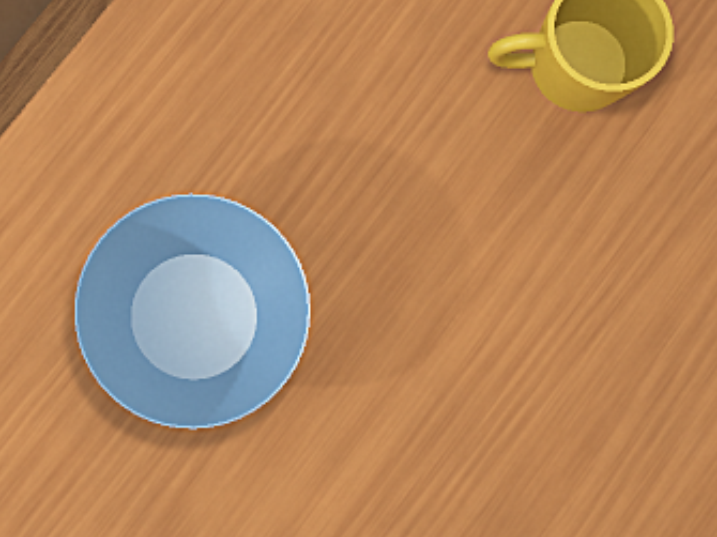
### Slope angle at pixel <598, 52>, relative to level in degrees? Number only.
0

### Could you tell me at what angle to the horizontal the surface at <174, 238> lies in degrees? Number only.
50

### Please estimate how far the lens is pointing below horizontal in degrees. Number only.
80

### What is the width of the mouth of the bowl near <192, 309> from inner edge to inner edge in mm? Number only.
141

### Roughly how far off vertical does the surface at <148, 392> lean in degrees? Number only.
39

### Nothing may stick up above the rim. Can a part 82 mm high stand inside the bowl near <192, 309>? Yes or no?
no

